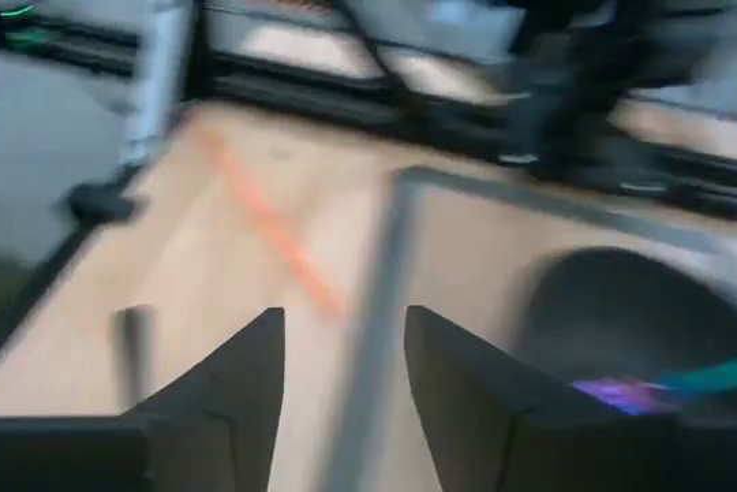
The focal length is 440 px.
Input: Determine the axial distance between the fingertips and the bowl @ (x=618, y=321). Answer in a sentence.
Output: To be level with the bowl @ (x=618, y=321), the gripper must still advance 14.1cm.
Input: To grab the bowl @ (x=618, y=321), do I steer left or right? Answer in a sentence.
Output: In the photo, the bowl @ (x=618, y=321) is found to the right of the gripper.
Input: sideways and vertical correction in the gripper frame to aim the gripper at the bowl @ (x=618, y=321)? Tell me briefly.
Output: It's 18.1cm right and 8.1cm down.
